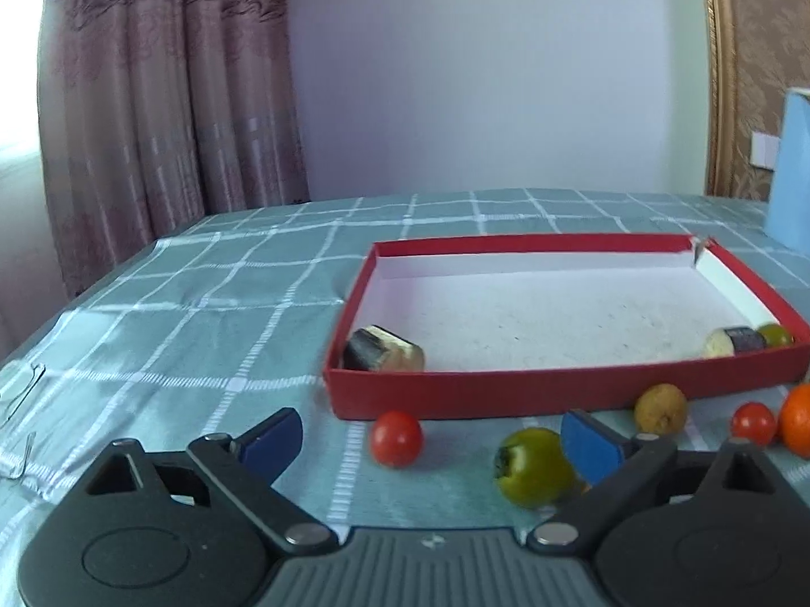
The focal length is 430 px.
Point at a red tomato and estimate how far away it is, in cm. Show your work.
Location: (395, 438)
Edge pixels: (370, 432), (422, 446)
Size in pixels = sqrt((422 - 370)**2 + (446 - 432)**2) = 54 px
Real size ~ 2.5 cm
Distance = focal length * real size / size in pixels = 430 * 2.5 / 54 = 19.9 cm
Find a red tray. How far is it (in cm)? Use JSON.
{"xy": [559, 391], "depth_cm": 20.2}
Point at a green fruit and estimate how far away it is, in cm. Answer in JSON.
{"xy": [776, 335], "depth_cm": 20.5}
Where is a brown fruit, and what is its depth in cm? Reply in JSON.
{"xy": [660, 407], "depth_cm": 18.2}
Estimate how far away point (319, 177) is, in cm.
130.3
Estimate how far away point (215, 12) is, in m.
0.753
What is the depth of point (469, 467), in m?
0.188
